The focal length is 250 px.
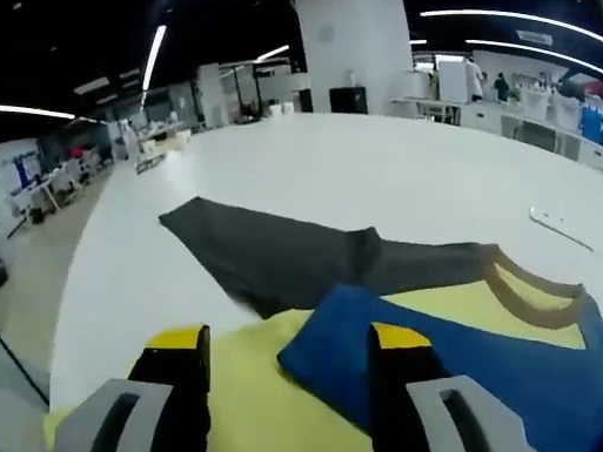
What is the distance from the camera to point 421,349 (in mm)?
83

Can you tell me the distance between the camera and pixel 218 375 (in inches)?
5.64

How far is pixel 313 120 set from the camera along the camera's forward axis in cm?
108.5

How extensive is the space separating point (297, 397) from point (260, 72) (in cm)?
678.5

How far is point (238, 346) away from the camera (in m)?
0.164

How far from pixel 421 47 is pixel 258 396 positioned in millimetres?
7025

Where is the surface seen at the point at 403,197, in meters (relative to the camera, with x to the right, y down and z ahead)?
(0.146, -0.039, 0.333)

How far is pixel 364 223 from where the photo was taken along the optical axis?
29.1cm

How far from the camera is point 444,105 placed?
177.5 centimetres

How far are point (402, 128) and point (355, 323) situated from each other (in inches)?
30.09

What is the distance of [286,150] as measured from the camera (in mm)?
635

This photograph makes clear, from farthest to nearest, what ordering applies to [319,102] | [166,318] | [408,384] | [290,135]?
1. [319,102]
2. [290,135]
3. [166,318]
4. [408,384]

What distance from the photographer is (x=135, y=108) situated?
16.437ft

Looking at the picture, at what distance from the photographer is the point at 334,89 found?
239.8 cm

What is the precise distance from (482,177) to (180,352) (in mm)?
490

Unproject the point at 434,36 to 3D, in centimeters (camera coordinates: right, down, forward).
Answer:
(337.7, -461.3, 415.0)

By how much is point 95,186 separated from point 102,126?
1824 mm

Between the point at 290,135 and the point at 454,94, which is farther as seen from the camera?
the point at 454,94

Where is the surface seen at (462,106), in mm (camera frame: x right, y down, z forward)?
(1416, -1020, 1645)

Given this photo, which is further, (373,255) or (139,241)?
(139,241)

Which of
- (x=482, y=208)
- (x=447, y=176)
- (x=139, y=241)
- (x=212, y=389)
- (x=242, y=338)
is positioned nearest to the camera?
(x=212, y=389)

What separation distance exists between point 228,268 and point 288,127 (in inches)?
34.54

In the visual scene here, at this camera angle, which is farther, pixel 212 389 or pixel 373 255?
pixel 373 255
